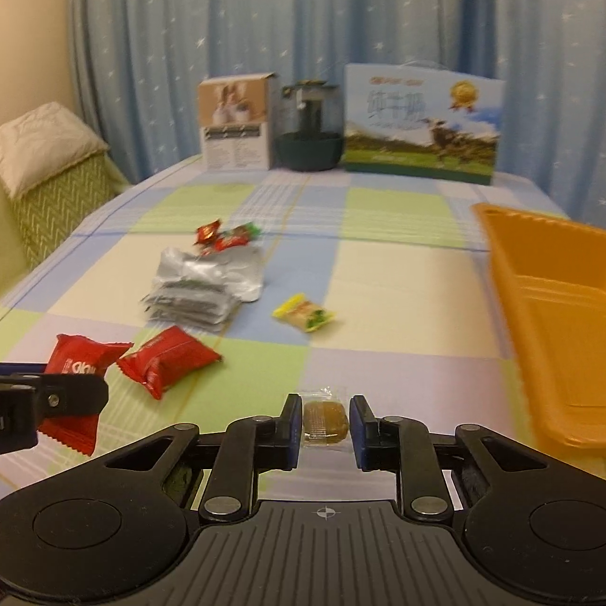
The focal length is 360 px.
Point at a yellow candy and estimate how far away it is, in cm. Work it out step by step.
Position in the image: (303, 314)
Opposite edges: (295, 327), (312, 302)
Span in pixels = √((312 − 295)² + (327 − 302)²) = 30 px
Physical span ≈ 2.4 cm
Distance = focal length × physical span / span in pixels = 360 × 2.4 / 30 = 28.8 cm
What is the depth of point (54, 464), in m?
0.17
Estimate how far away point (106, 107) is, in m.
1.06
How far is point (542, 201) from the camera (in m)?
0.53
